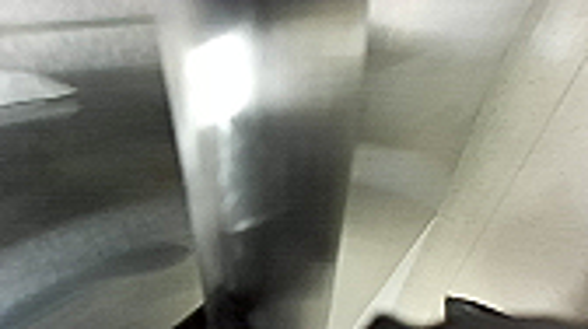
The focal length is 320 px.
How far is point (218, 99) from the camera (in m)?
0.062
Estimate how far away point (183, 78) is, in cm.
6.5
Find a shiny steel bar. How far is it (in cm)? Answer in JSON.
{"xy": [264, 54], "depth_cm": 5.8}
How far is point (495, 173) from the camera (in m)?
0.727
